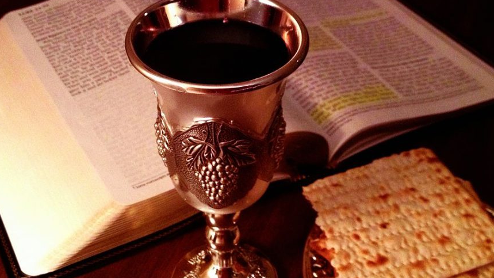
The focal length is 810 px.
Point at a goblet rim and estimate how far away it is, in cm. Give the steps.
Pixel: (219, 87)
Edges: (126, 50), (307, 48)
Size in pixels = sqrt((307 - 126)^2 + (50 - 48)^2) = 181 px
Physical size: about 7.5 cm
Depth = focal length * physical size / size in pixels = 810 * 7.5 / 181 = 33.6 cm
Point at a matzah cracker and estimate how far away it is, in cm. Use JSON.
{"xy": [401, 228], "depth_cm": 42.3}
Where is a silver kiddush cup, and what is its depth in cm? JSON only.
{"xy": [220, 149], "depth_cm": 35.4}
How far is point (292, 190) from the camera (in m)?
0.476
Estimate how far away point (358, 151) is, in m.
0.497
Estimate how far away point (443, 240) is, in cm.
41.6
